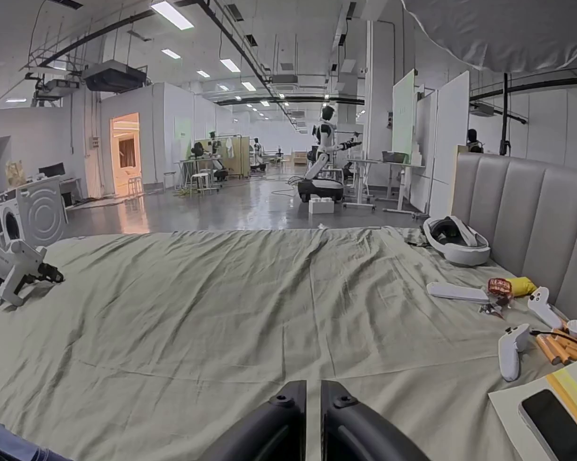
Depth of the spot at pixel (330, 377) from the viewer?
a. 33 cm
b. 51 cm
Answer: a
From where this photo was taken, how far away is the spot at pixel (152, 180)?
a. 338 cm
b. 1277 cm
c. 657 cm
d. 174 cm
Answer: c
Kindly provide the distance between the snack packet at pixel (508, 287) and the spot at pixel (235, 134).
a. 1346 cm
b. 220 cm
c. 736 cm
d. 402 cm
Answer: c
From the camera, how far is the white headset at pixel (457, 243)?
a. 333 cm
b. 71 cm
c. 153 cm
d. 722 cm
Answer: b
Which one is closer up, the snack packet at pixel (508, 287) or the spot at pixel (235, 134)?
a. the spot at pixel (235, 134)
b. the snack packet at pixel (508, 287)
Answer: b
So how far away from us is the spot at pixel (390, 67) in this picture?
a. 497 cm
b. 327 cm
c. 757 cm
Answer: a
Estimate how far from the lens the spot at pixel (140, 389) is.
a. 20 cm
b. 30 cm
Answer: b
